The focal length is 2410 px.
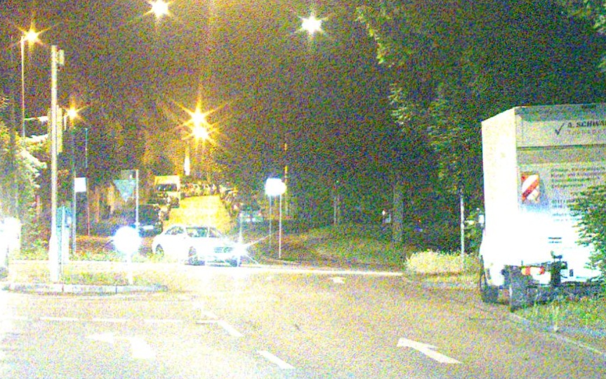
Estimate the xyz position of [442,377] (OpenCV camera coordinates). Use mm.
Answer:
(1264, 1697, 21912)

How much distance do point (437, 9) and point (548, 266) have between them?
11.0 meters

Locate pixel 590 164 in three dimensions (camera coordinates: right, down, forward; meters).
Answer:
(4.14, -0.35, 34.81)

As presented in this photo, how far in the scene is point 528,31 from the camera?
47.6 metres

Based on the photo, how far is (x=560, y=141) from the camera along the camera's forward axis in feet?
114

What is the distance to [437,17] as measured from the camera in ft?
159

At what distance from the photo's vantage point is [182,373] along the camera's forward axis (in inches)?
861

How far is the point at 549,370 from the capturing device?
23103mm

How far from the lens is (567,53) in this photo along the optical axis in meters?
45.8

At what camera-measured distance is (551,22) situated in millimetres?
45819

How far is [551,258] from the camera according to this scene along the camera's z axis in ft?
114

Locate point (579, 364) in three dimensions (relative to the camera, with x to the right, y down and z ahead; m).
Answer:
(2.80, 1.76, 24.43)

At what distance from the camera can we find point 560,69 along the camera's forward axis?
46086 mm
